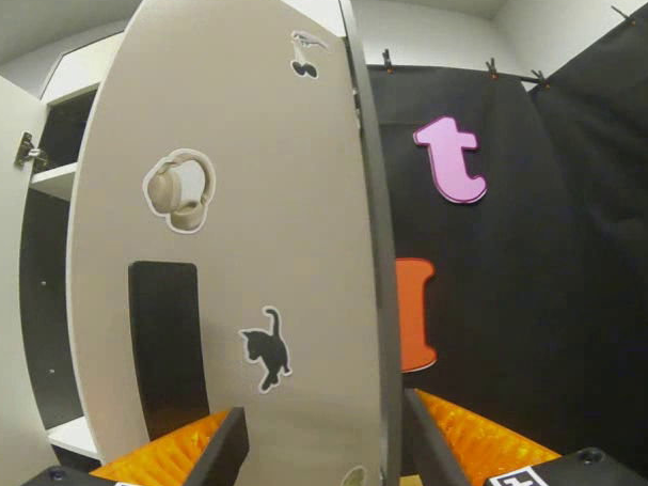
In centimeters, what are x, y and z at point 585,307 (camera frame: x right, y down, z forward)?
(76.5, 19.9, 76.3)

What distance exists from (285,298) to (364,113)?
250mm

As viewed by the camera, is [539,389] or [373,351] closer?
[373,351]

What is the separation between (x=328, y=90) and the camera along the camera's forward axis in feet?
1.069

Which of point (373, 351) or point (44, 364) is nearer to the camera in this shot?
point (373, 351)

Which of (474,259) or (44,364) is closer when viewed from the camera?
(44,364)

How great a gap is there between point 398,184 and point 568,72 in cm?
76.6

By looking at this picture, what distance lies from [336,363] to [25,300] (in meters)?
0.471

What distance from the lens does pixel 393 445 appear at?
29.3cm

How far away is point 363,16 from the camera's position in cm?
147.4

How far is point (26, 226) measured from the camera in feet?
1.225

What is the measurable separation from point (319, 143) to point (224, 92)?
106mm

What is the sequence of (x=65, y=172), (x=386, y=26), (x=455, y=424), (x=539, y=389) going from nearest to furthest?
(x=455, y=424) → (x=65, y=172) → (x=539, y=389) → (x=386, y=26)

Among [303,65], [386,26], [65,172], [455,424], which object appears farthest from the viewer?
[386,26]

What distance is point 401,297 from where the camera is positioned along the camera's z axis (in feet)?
2.700

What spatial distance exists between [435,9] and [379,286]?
2140 millimetres

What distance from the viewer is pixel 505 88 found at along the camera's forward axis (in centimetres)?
93.1

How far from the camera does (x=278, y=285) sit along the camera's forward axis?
0.236 m

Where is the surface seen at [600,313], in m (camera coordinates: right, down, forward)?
(0.787, 0.213, 0.712)

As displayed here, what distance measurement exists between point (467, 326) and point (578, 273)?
1.302 feet

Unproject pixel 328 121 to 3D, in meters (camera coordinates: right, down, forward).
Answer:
(0.005, -0.135, 0.314)

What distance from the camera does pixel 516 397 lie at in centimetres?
75.0

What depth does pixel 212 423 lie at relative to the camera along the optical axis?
124mm
